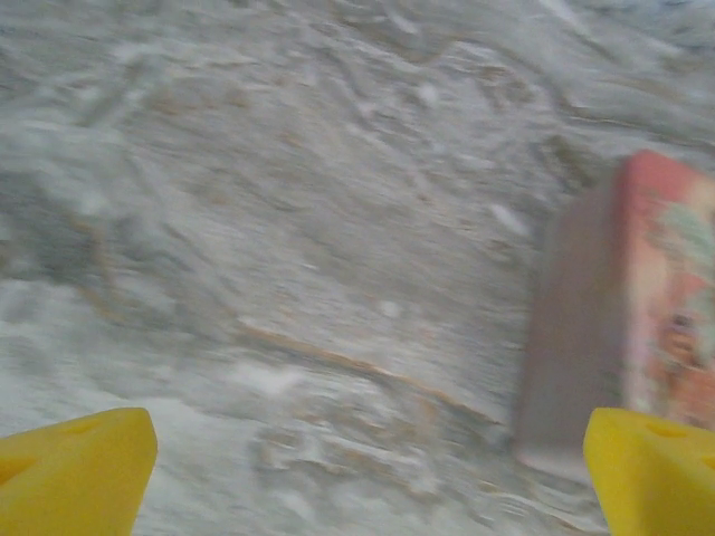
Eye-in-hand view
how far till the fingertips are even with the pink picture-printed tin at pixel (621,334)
9.9 cm ahead.
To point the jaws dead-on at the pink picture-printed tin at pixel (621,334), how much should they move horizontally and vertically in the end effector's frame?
You'd move 11.9 cm right and 4.3 cm down.
